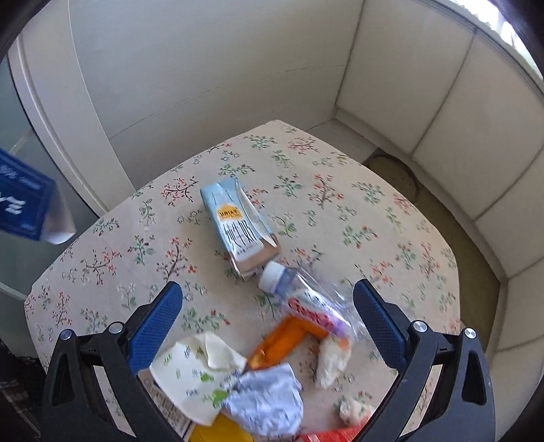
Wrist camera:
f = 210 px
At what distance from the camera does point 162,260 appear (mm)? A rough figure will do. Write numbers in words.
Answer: two hundred fifty-three millimetres
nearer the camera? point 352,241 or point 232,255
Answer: point 232,255
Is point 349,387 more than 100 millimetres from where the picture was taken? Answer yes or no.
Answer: yes
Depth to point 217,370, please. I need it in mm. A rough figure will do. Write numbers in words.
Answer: one hundred seventy-eight millimetres
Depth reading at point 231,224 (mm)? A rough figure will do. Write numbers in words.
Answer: two hundred forty millimetres
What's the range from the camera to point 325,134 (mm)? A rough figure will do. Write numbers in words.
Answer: eight hundred thirty-five millimetres
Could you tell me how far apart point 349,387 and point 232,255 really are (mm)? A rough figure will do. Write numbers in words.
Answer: two hundred twenty-three millimetres
